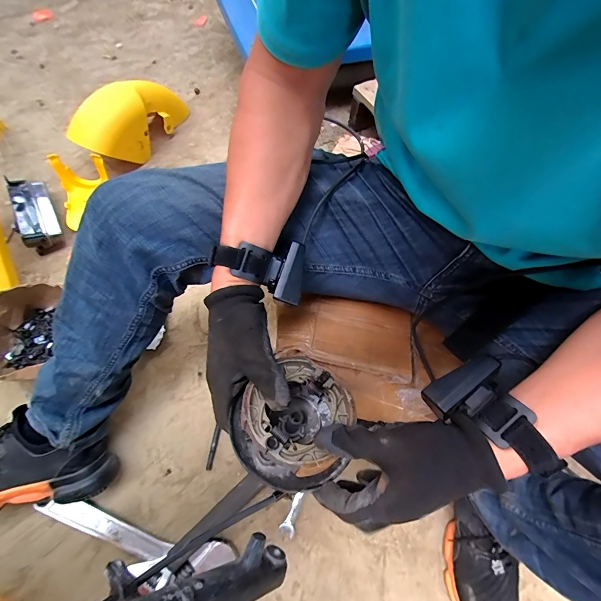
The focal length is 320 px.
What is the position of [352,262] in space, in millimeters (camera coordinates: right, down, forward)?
(64, -47, 392)

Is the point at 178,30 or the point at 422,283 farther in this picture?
the point at 178,30

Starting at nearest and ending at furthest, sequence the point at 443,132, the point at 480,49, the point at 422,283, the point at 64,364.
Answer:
the point at 480,49 → the point at 443,132 → the point at 422,283 → the point at 64,364

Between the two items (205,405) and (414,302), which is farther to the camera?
(205,405)

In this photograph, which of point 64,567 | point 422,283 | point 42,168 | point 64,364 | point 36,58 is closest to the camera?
point 422,283

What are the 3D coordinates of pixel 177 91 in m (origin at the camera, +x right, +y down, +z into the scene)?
(-0.384, -0.653, 1.003)

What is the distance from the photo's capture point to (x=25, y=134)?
3.079 ft

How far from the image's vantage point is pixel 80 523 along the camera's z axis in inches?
20.36

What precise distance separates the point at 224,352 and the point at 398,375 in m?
0.231

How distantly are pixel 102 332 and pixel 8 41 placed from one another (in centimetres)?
145.5

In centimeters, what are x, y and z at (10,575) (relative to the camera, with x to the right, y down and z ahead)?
(-44.6, 42.3, 49.3)

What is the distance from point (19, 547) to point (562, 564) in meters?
0.744

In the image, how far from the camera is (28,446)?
468 millimetres

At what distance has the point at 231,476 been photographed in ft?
1.824

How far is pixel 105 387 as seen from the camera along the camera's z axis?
45.9 cm

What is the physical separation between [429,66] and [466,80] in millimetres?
25

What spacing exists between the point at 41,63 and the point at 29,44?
14.9 cm

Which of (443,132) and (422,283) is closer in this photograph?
(443,132)

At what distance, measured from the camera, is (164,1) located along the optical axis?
127.5cm

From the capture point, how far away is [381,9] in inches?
8.09

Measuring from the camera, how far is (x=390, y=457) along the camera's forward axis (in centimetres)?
24.9

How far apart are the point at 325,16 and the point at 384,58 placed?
54 millimetres

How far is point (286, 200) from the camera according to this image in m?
0.333
